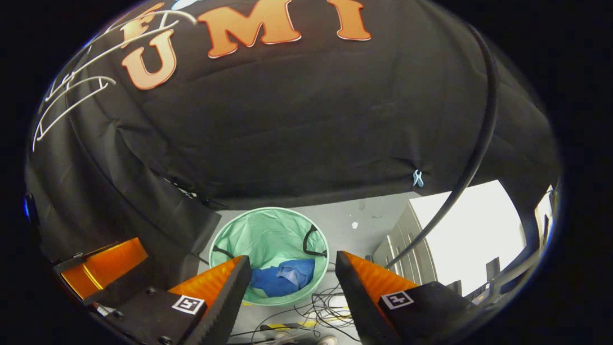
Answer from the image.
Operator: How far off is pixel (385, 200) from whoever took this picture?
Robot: 1214 millimetres
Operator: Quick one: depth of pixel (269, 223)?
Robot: 725 millimetres
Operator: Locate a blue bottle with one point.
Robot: No blue bottle in view
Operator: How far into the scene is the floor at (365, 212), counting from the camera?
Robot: 1170 millimetres
